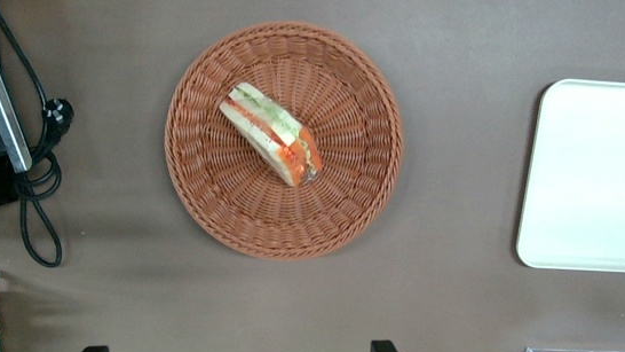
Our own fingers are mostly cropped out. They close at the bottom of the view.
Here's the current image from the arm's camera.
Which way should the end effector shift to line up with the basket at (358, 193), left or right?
right
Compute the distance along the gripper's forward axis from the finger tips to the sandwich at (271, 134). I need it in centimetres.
approximately 33.8 centimetres
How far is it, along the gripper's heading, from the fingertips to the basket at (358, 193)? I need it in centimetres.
approximately 43.0 centimetres
